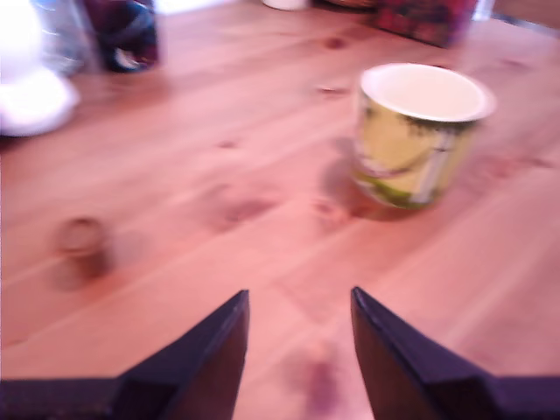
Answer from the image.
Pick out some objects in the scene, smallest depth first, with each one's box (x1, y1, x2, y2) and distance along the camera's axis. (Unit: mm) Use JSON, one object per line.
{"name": "small brown cylinder", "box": [57, 217, 109, 278], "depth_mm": 223}
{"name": "yellow paper cup", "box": [354, 63, 495, 208], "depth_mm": 246}
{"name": "white object", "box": [0, 0, 78, 136], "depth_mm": 332}
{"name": "clear glass", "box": [33, 0, 83, 75], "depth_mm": 405}
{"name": "dark glass bottle", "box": [81, 0, 158, 73], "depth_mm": 408}
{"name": "dark red box", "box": [375, 0, 476, 47], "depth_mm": 522}

